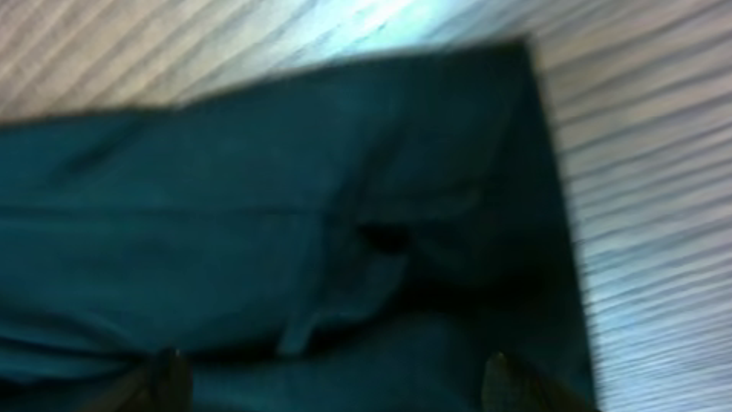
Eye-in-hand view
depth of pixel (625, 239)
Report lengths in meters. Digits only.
0.171
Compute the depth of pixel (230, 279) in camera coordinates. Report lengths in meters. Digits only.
0.208
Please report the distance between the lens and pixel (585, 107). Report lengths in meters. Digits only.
0.158
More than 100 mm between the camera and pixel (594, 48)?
Yes
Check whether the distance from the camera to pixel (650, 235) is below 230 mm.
Yes
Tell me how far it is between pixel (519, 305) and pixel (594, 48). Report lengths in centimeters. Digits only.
9.2
